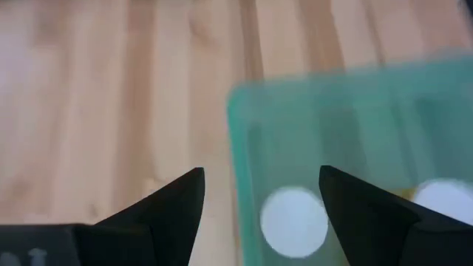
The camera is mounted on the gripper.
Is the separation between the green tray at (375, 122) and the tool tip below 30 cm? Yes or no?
Yes.
